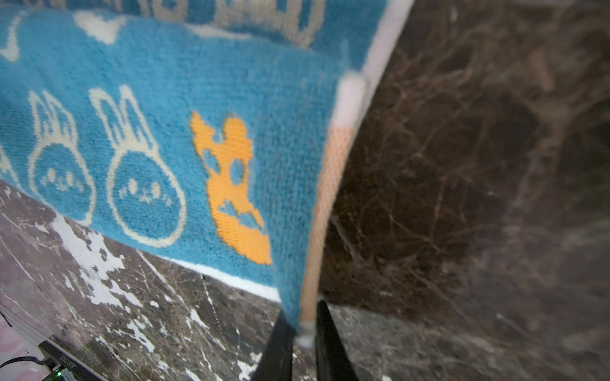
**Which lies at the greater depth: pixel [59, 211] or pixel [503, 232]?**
Pixel [59, 211]

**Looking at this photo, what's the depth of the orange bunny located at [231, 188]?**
83 mm

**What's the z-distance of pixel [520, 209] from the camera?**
61 mm

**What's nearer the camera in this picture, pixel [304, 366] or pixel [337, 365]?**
Pixel [337, 365]

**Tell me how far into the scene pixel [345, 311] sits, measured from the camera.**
99 mm

